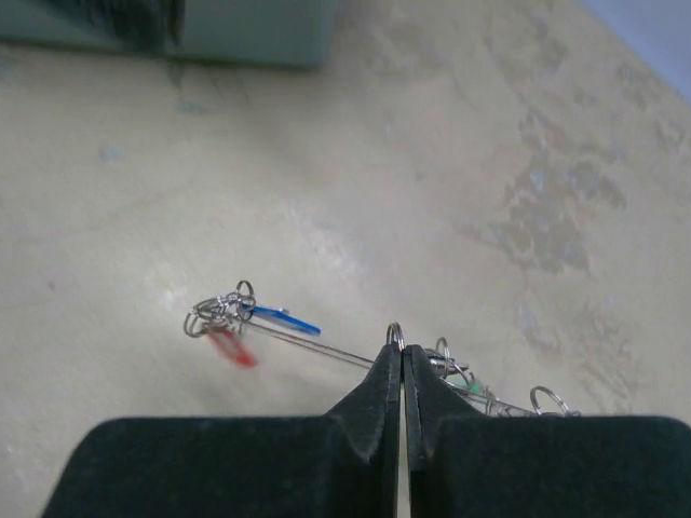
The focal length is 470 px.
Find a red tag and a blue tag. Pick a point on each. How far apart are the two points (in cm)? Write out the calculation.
Red tag: at (227, 342), depth ≈ 30.1 cm
Blue tag: at (278, 317), depth ≈ 31.5 cm
Difference across the image ≈ 3.2 cm
Depth difference = 31.5 - 30.1 = 1.4 cm
Straight-line distance = sqrt(difference across the image^2 + depth difference^2) = sqrt(3.2^2 + 1.4^2) = 3.5 cm
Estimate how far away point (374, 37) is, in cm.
44.7
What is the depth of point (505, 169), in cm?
41.6
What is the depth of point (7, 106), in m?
0.333
